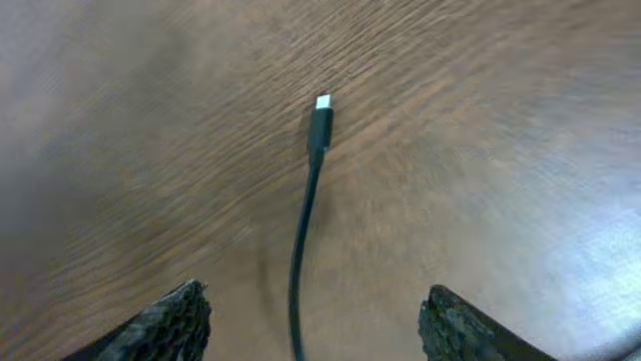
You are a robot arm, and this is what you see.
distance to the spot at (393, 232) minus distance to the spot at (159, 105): -2.4 centimeters
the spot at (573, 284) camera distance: 13.0 centimeters
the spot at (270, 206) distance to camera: 16.0 centimeters
